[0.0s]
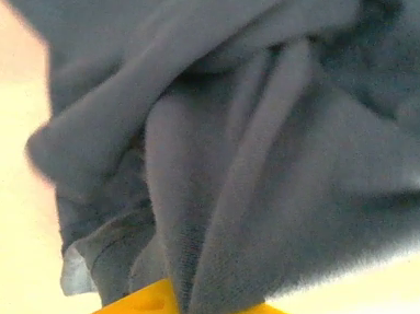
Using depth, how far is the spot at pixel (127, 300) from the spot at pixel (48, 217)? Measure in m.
0.189
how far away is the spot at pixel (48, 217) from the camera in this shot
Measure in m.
0.251
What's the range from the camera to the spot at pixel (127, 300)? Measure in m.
0.080
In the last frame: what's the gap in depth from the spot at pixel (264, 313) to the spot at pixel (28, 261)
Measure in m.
0.176
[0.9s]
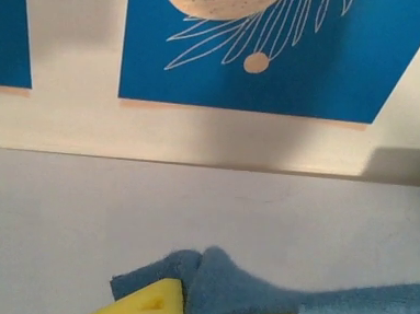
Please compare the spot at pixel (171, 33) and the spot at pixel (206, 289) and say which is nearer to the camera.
spot at pixel (206, 289)
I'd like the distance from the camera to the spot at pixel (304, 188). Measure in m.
0.764
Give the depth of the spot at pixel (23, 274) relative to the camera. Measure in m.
0.538
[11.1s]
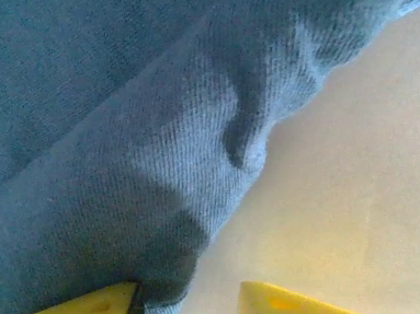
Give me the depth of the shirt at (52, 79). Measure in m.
0.088
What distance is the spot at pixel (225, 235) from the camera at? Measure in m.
0.101
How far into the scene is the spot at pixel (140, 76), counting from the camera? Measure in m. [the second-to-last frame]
0.607
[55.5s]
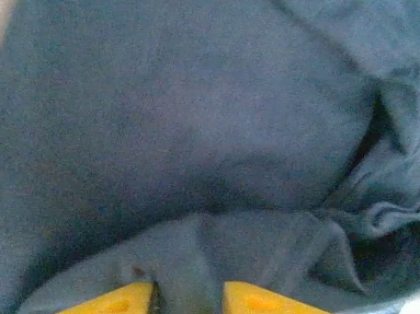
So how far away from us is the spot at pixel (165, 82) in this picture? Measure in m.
0.096
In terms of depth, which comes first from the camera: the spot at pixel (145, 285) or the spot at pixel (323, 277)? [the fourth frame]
spot at pixel (145, 285)
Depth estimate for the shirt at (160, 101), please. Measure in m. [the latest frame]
0.098
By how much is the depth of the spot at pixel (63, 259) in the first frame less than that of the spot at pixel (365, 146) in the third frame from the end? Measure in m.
0.512
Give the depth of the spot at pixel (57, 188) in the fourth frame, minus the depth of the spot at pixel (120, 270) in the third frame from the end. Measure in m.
-0.478
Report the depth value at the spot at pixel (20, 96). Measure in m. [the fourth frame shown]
0.085
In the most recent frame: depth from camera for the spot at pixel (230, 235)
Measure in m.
0.108
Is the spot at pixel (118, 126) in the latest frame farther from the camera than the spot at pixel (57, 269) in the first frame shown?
Nope
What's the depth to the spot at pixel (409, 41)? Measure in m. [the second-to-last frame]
0.077
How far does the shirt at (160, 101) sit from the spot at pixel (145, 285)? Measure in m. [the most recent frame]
0.040
